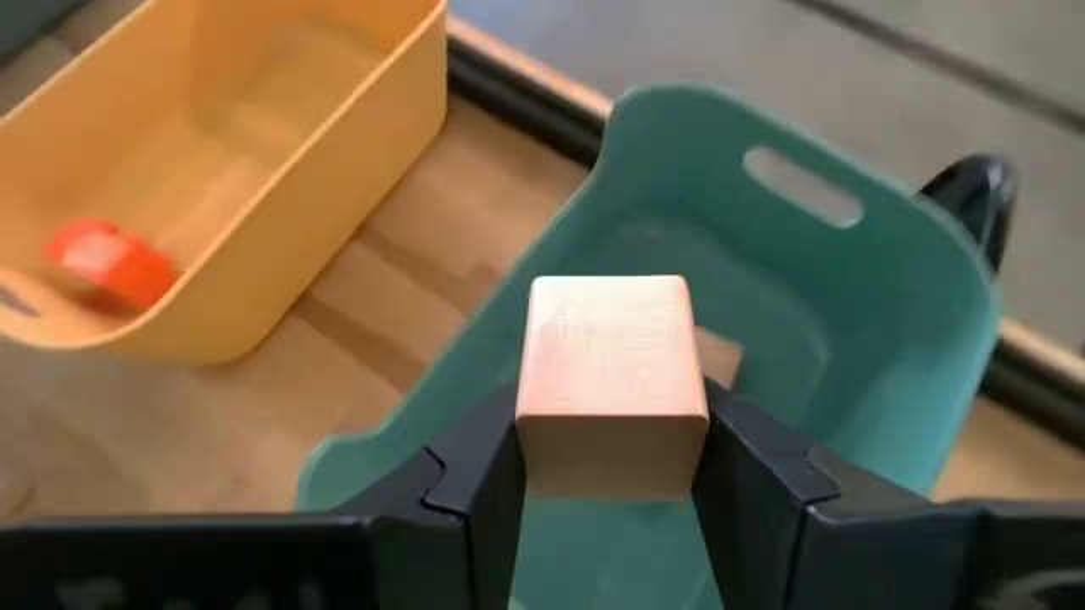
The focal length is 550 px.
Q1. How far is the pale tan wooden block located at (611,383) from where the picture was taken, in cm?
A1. Around 8.8 cm

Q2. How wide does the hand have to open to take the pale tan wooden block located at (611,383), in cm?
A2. Around 3.0 cm

